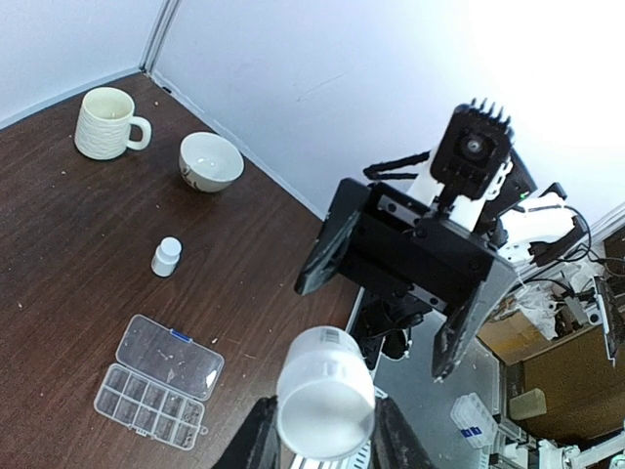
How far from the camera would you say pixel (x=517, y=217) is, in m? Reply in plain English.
Looking through the camera, pixel (x=517, y=217) is about 0.348 m away.
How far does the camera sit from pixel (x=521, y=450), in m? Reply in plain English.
The camera sees pixel (x=521, y=450) at a depth of 0.690 m.
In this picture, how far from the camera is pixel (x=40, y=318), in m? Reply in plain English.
From the viewpoint of this photo, pixel (x=40, y=318) is 0.295 m away.
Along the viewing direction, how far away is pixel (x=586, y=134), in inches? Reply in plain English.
Pixel (x=586, y=134) lies at roughly 18.3 in from the camera.
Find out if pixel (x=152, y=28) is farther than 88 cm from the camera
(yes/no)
No
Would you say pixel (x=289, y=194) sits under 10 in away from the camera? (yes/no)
No
